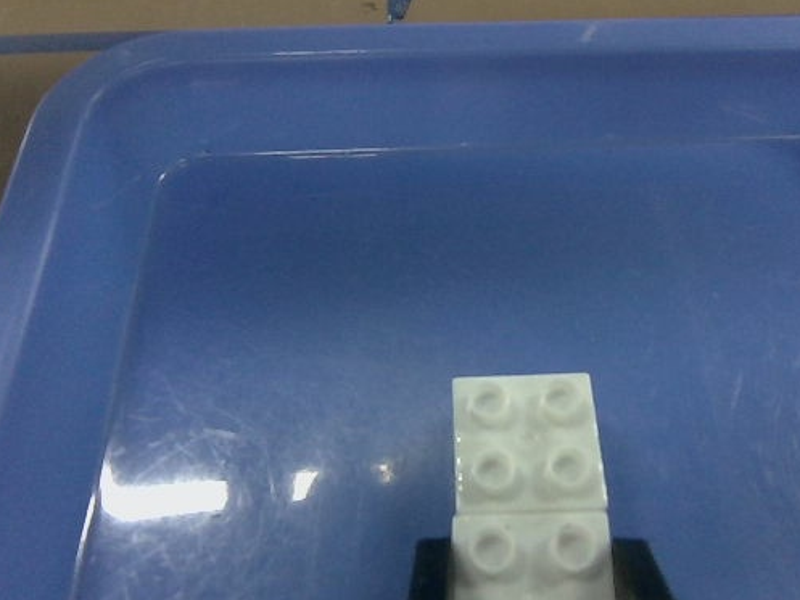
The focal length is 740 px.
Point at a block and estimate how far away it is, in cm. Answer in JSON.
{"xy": [528, 457], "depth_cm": 15.9}
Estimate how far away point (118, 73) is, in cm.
20.9
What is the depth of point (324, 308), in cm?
20.5
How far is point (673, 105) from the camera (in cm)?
23.4
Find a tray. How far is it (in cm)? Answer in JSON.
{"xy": [268, 232], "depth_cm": 21.9}
